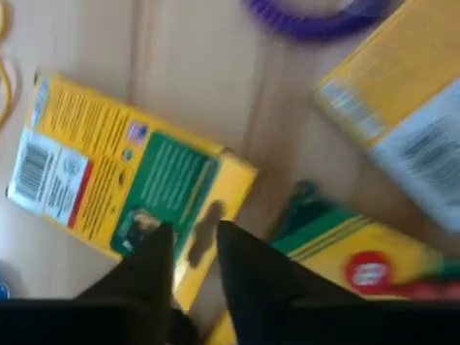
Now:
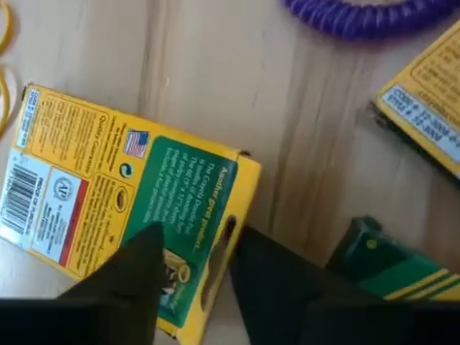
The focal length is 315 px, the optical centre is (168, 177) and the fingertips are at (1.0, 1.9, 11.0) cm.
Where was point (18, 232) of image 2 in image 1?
[31, 199]
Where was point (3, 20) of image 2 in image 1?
out of view
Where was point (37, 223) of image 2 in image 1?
[48, 193]
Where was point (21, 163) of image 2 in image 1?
[33, 141]
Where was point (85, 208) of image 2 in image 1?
[91, 183]
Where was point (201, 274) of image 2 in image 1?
[187, 239]
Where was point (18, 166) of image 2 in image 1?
[31, 143]
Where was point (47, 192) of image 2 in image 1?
[58, 167]
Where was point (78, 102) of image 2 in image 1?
[86, 92]
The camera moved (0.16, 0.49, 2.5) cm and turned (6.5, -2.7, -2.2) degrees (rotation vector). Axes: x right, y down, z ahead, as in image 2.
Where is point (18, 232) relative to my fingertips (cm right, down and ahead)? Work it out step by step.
Match in image 1: (31, 199)
Lens distortion: small
Without the rotation = (31, 199) rotated by (-6.5, 2.7, 2.2) degrees = (45, 230)
Shift in x = 45 - 18 = 27 px
Pixels from centre = 45 - 168 = -123 px
Depth = (focal length · move right - pixels from centre · move ahead) / shift = (315 · 0.16 - (-123) · 2.5) / 27 = (50.4 - (-307.5)) / 27 = 357.9 / 27 = 13.3 cm
Right of the camera = (x - centre x) · depth / focal length = (18 - 168) · 13.3 / 315 = -6.3 cm
Down from the camera = (y - centre y) · depth / focal length = (232 - 177) · 13.3 / 315 = 2.3 cm
Offset = (right, down, depth) - fingertips = (-6.3, 2.3, 13.3) - (1.0, 1.9, 11.0) = (-7.3, 0.4, 2.3) cm
Would the fingertips close on that exact spot? no
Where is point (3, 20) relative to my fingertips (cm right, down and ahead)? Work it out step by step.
Match in image 1: out of view, so can't triangulate
Estimated depth ≈ 14.8 cm
Right of the camera ≈ -7.9 cm
Down from the camera ≈ -7.5 cm
Offset = (right, down, depth) - fingertips = (-7.9, -7.5, 14.8) - (1.0, 1.9, 11.0) = (-8.9, -9.4, 3.8) cm
Would the fingertips close on that exact spot? no
